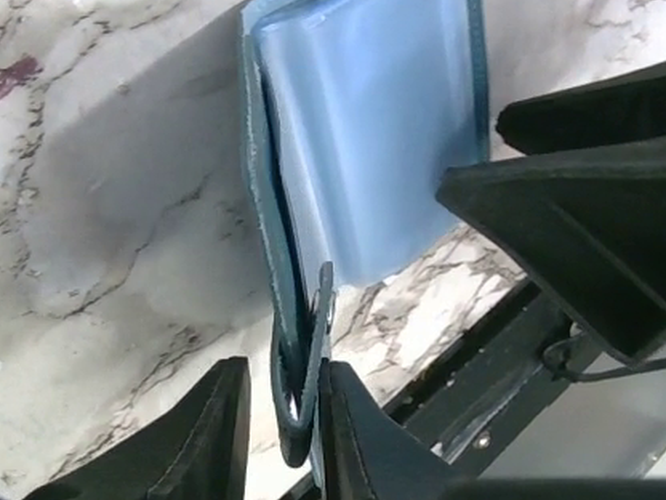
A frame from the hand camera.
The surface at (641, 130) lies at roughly 21.5 cm from the camera.
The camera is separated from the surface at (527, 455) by 46.8 cm.
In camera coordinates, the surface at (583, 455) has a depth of 57.9 cm.
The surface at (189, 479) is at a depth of 8.2 cm.
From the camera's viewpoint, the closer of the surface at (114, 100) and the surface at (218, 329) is the surface at (114, 100).
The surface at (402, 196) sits 20.6 cm from the camera.
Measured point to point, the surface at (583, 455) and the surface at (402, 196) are 47.8 cm apart.
